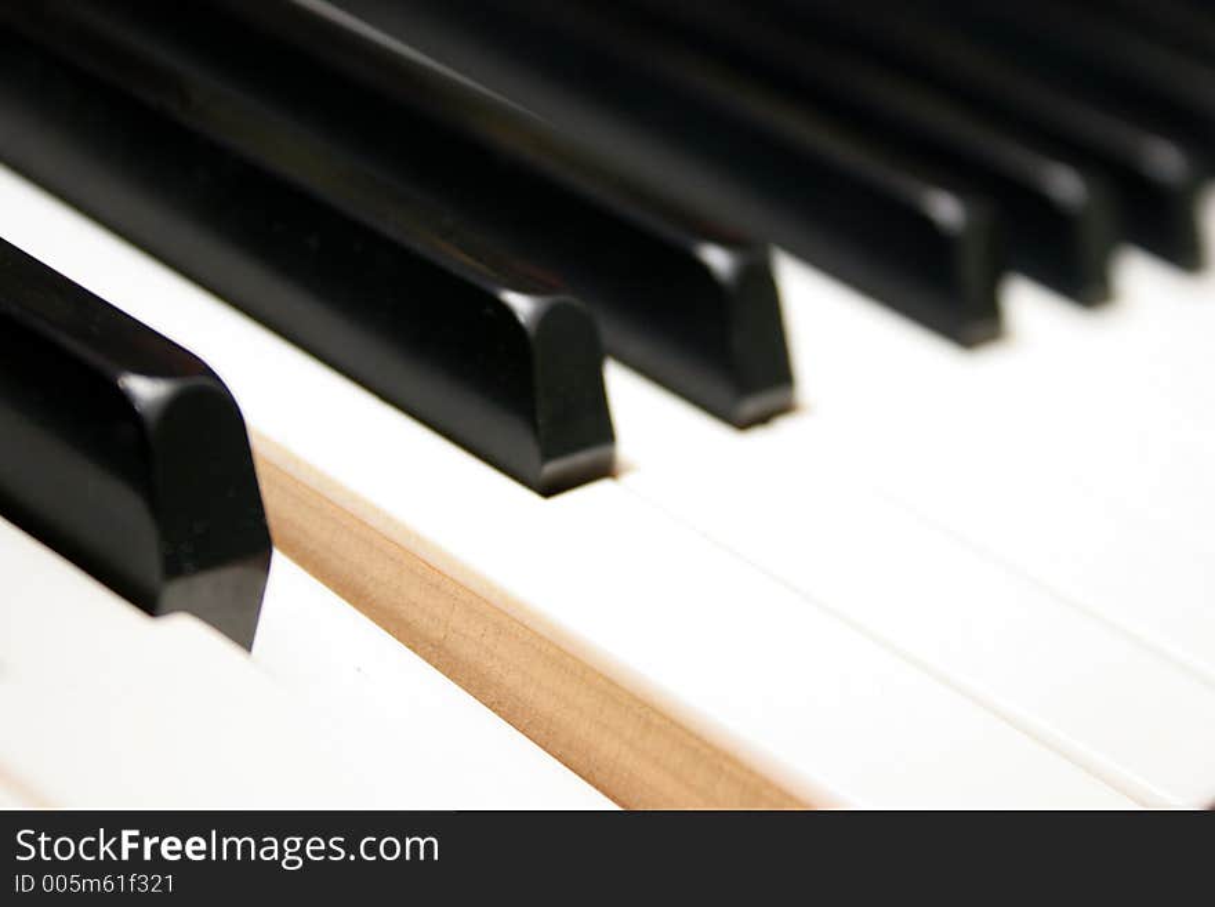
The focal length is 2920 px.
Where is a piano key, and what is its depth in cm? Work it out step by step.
Pixel: (399, 710)
Endpoints: (264, 613), (612, 806)
Apparent span = sqrt((612 - 264)^2 + (806 - 613)^2) = 398 px
True span ≈ 2.3 cm
Distance = focal length * true span / apparent span = 2920 * 2.3 / 398 = 16.9 cm
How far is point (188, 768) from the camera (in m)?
0.151
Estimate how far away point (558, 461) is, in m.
0.183
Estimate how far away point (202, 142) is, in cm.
19.8
